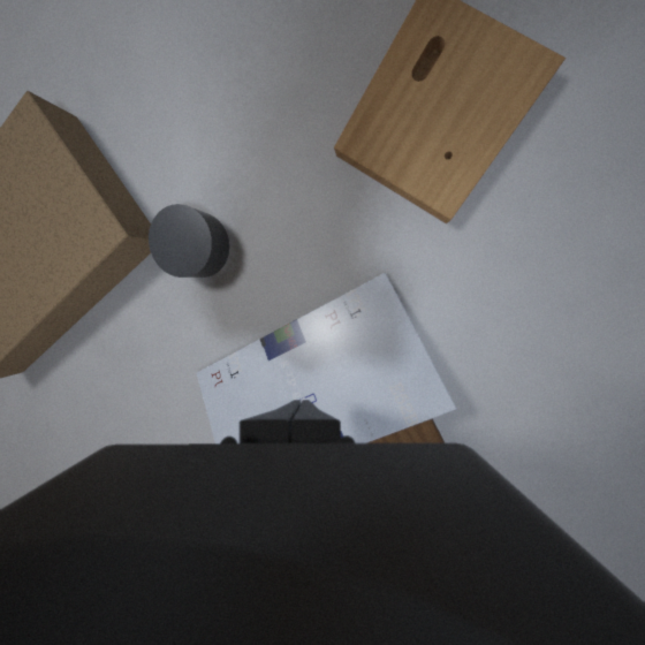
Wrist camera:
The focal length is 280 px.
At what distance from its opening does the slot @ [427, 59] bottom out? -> 0.9cm
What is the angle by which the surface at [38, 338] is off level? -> 90 deg
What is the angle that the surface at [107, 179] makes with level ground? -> 90 deg
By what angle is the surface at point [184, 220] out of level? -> 0 deg
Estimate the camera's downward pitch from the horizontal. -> 76 deg
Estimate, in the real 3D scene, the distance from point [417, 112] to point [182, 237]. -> 15.5cm
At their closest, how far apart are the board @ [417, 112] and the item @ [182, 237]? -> 8.8cm
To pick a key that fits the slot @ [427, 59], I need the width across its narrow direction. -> 0.9cm
